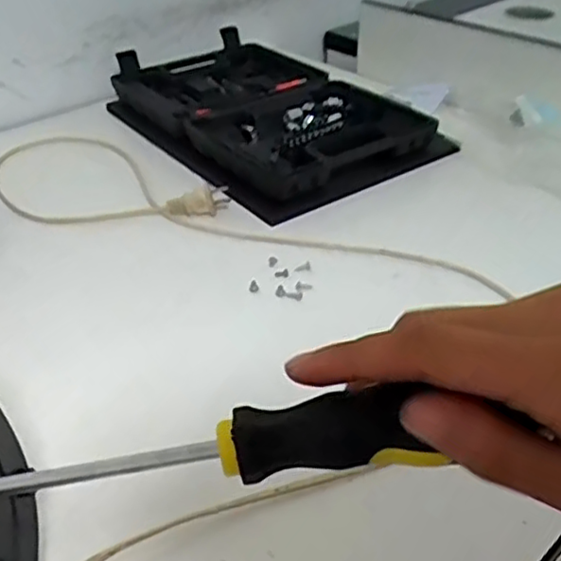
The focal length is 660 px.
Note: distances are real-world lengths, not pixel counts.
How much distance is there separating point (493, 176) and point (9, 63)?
21.31 inches

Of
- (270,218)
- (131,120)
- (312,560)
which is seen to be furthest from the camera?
(131,120)

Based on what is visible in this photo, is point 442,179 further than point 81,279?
Yes

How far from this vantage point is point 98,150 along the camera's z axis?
0.70 meters

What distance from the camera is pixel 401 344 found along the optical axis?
17.9 centimetres

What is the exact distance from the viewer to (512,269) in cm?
87.4

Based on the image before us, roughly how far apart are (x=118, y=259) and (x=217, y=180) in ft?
0.46

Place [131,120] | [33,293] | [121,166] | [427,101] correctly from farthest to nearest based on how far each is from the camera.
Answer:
1. [427,101]
2. [131,120]
3. [121,166]
4. [33,293]

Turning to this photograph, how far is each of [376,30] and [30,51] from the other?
16.87 inches

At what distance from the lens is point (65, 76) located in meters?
0.77

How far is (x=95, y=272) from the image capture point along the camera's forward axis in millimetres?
536

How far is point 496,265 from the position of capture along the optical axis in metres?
0.88

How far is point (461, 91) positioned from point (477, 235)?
0.587ft

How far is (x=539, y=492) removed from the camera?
0.18m

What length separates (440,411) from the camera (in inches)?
6.94

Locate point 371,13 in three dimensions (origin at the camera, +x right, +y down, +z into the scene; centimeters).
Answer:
(11.7, -34.4, 85.2)

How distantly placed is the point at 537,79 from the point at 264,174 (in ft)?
1.42

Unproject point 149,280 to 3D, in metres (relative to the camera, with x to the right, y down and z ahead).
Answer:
(-0.105, 0.000, 0.523)

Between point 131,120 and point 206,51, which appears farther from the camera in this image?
point 206,51

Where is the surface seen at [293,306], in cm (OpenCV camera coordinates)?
(1.0, 1.9, 49.2)

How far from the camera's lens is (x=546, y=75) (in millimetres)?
808

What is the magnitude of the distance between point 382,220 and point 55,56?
1.511 ft

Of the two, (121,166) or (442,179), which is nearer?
(121,166)
